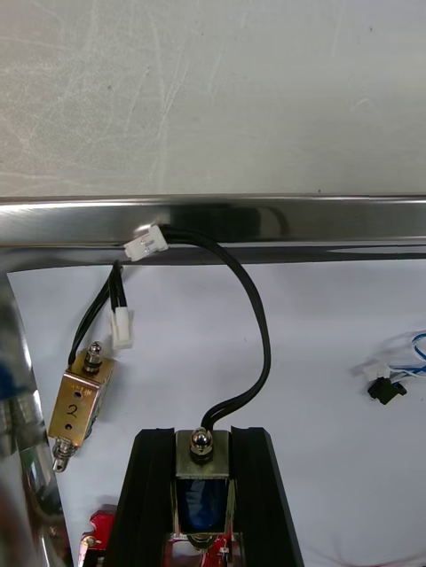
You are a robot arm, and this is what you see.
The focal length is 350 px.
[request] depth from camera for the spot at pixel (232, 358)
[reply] Roughly 13.2 centimeters.
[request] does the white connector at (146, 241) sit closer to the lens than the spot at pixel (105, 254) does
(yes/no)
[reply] Yes
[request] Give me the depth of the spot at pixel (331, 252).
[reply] Its depth is about 12.0 centimeters.
